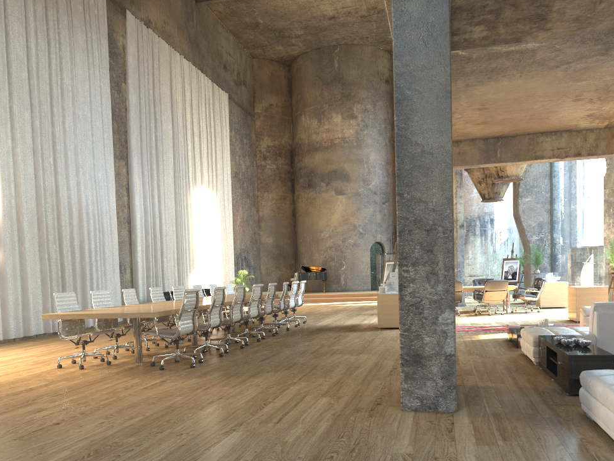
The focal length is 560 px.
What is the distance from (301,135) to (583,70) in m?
20.0

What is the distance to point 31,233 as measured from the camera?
1178 centimetres

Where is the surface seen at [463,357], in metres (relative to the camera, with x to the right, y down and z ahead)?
(2.07, 1.66, 7.23)

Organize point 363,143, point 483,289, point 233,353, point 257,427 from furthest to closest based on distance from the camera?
point 363,143
point 483,289
point 233,353
point 257,427

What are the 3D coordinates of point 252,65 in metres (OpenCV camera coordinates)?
(-2.59, -7.78, 27.91)

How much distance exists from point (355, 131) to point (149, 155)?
11898 mm

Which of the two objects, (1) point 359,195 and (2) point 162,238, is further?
(1) point 359,195

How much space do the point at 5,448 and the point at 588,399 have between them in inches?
165

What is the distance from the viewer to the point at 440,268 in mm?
4480

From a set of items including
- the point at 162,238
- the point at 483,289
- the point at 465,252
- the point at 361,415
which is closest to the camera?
the point at 361,415

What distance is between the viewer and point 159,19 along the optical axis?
18.7m

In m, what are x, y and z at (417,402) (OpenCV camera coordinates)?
(0.91, 1.40, 4.44)

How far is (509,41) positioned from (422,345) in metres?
3.03

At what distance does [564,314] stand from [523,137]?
4.67 m

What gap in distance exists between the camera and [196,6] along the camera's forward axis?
21729mm

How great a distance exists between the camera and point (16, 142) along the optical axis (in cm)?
1162

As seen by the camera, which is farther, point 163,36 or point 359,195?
point 359,195

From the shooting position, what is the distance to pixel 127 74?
1626 cm

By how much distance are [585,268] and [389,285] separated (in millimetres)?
11677

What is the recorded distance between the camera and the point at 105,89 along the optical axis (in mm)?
15062

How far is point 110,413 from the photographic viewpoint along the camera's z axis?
4.68 metres

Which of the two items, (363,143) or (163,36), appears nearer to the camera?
(163,36)

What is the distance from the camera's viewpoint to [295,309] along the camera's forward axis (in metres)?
13.4
